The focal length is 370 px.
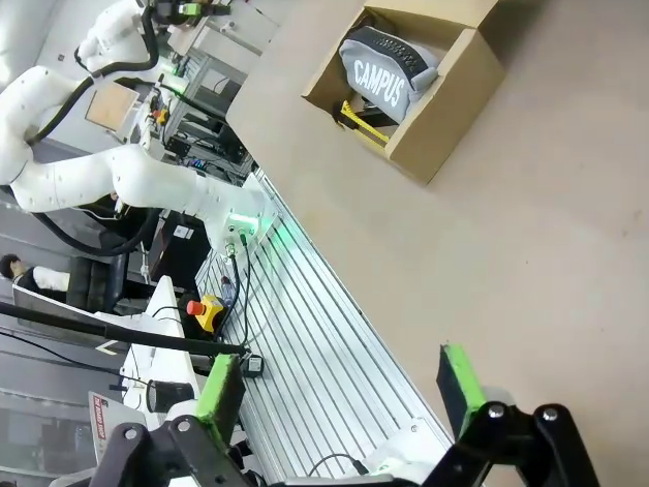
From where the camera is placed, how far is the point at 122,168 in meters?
0.723

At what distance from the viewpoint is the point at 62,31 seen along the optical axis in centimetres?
391.2

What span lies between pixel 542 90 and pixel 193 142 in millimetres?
2301

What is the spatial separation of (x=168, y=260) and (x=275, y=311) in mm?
1727

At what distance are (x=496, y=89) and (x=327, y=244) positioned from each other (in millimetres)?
322

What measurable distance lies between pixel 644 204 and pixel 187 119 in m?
2.507

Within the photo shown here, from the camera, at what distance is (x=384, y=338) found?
1.434ft

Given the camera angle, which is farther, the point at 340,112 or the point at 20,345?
the point at 20,345

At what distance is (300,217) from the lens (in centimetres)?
61.9

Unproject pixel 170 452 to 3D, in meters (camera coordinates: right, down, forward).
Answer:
(-0.045, 0.061, 0.091)

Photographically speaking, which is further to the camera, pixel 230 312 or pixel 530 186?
pixel 230 312

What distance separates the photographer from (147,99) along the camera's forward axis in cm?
279.6

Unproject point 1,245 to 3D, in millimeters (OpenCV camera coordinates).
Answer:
(-3480, 1, 2949)

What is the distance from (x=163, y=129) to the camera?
2037 millimetres

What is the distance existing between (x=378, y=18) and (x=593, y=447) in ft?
2.026

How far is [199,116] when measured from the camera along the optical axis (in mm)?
2344

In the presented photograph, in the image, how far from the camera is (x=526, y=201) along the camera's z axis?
34.6 cm

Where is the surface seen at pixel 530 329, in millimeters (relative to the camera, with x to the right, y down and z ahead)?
(197, 81, 312)

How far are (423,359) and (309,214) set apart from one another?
306 mm

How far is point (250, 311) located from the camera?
89.0 centimetres

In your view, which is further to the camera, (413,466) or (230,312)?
(230,312)

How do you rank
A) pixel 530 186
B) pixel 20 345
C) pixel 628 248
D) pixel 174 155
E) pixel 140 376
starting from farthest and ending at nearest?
pixel 20 345
pixel 174 155
pixel 140 376
pixel 530 186
pixel 628 248

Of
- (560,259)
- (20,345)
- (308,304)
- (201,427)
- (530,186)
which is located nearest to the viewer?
(201,427)
